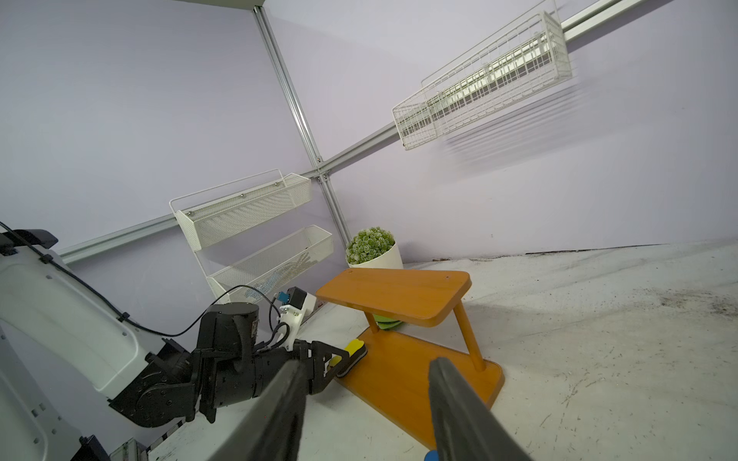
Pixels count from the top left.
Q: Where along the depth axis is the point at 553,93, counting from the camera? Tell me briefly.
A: The point at 553,93 is at a depth of 48 centimeters.
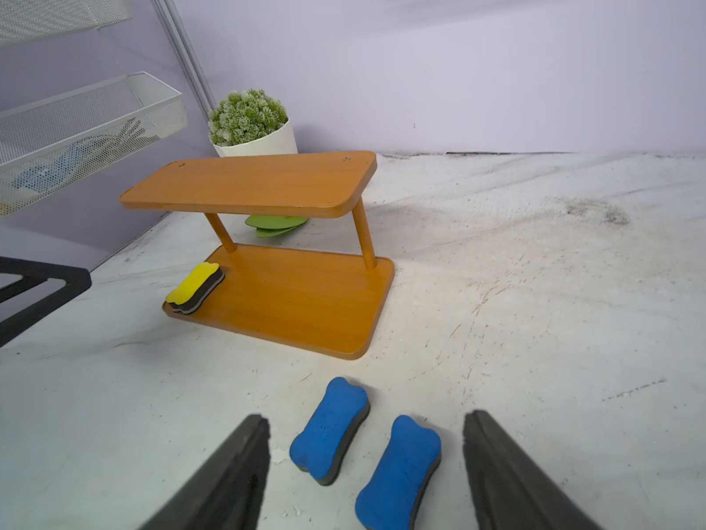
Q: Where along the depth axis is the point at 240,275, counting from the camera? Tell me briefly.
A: The point at 240,275 is at a depth of 42 centimeters.
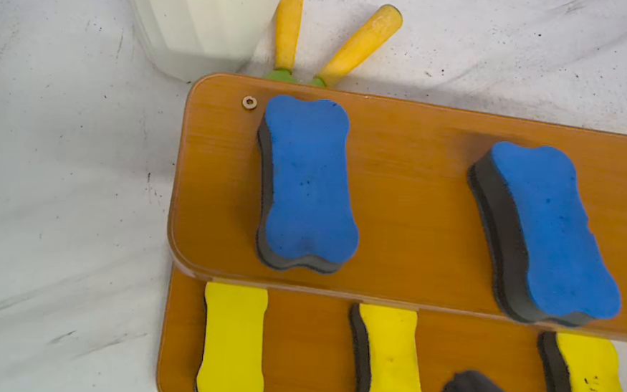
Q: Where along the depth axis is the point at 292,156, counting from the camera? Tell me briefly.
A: The point at 292,156 is at a depth of 21 centimeters.
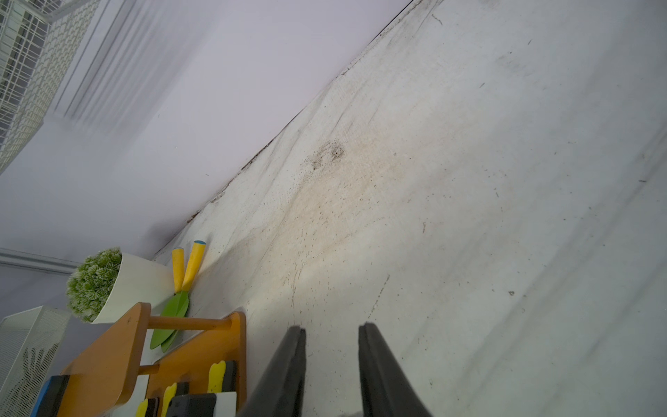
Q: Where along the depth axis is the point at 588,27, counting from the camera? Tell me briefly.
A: The point at 588,27 is at a depth of 23 centimeters.
